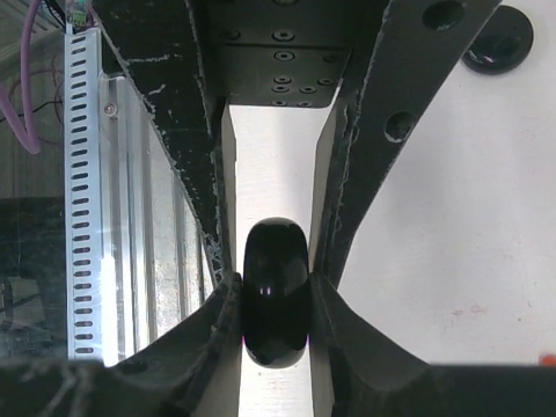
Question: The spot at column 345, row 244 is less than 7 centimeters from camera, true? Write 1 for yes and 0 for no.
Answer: 0

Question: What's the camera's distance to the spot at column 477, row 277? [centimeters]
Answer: 31.2

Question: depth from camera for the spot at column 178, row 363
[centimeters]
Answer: 7.5

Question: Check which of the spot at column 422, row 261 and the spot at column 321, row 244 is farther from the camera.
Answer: spot at column 422, row 261

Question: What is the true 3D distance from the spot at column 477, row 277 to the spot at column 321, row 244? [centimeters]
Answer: 21.2

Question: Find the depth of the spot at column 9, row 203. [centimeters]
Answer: 43.7

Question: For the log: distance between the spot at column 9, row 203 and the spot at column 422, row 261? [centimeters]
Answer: 38.4

